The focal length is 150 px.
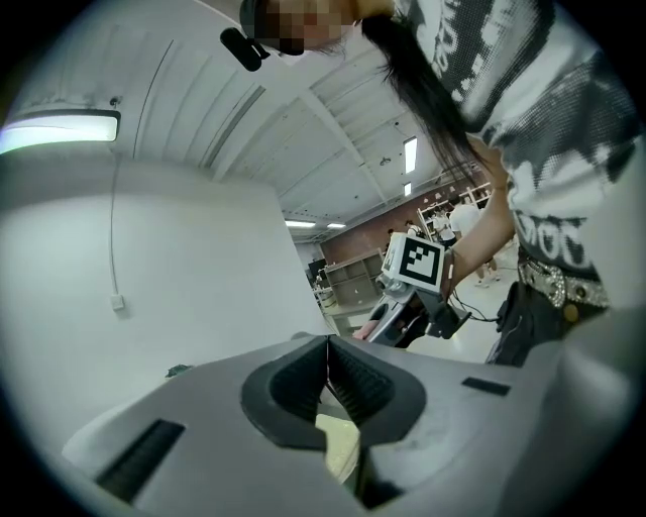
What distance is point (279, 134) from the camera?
1474 mm

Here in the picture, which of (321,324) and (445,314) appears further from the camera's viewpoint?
(321,324)

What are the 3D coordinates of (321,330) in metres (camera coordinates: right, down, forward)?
(-0.031, 1.021, 2.054)

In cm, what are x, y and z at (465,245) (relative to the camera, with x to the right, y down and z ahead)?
(22.5, -2.1, 18.9)

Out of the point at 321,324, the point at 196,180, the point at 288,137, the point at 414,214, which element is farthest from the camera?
the point at 414,214

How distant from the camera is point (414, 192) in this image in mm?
4567

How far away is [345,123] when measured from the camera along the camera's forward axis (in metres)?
1.600

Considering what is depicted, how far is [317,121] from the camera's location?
57.42 inches

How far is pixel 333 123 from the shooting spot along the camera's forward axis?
4.406 ft

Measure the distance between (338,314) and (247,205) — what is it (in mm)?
1916

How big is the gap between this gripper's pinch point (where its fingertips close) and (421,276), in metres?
0.132

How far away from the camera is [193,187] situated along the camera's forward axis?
122.1cm

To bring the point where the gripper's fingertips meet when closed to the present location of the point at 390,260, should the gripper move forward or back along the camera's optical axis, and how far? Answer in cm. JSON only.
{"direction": "forward", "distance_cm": 9.6}

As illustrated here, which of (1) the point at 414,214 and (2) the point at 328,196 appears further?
(1) the point at 414,214

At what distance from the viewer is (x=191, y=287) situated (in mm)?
991

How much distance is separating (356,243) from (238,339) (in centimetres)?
482.0

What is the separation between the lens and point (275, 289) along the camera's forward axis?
169.9cm

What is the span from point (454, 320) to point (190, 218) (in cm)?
179.4

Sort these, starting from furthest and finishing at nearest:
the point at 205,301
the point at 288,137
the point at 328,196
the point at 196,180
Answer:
the point at 328,196 → the point at 288,137 → the point at 196,180 → the point at 205,301

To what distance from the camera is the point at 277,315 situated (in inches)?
62.10

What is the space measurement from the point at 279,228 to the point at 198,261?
1.211 meters

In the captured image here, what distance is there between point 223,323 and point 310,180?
261.9 centimetres

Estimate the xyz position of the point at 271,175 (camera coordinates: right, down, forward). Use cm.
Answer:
(-81.8, -130.8, 212.8)

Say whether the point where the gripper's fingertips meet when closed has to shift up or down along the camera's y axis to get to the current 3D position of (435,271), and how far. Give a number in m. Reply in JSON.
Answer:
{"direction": "up", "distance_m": 0.038}

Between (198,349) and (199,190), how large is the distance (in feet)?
5.004

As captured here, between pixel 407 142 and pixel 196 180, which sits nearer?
pixel 196 180

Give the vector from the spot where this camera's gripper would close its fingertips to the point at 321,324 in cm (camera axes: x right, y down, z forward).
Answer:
(-4.0, 89.6, 199.5)
